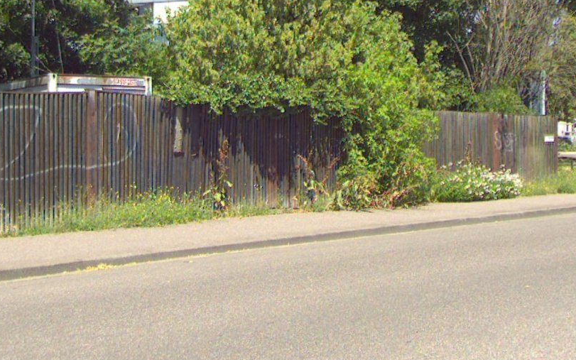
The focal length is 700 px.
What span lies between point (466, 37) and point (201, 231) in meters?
15.0

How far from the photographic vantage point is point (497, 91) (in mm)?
19800

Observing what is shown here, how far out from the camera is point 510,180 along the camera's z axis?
18.2m

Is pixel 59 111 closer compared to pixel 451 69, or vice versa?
pixel 59 111

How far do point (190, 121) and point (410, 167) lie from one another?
16.2ft

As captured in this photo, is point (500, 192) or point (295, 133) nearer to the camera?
point (295, 133)

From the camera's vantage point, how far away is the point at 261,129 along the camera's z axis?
44.1 feet

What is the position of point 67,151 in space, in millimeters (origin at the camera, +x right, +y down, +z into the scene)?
(-3394, -405, 10401)

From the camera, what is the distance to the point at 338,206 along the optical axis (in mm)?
13546

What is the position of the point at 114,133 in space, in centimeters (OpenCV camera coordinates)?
(-281, -71, 1103)

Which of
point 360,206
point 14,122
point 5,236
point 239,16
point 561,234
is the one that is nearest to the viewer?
point 5,236

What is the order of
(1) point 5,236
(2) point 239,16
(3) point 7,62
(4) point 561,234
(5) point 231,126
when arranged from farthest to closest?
(3) point 7,62
(2) point 239,16
(5) point 231,126
(4) point 561,234
(1) point 5,236

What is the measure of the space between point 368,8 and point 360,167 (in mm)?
6682

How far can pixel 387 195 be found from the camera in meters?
14.8

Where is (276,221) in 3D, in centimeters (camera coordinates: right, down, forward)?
(-21, 62, 1127)

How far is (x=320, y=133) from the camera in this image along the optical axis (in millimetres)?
14741

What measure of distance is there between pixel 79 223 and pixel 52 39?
2658cm

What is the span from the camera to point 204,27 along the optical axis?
1725 centimetres

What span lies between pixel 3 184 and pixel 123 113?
2.29m

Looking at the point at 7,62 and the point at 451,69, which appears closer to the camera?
the point at 451,69

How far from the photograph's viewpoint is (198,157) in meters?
12.3

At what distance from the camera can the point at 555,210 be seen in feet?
49.6

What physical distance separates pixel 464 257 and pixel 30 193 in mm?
6045
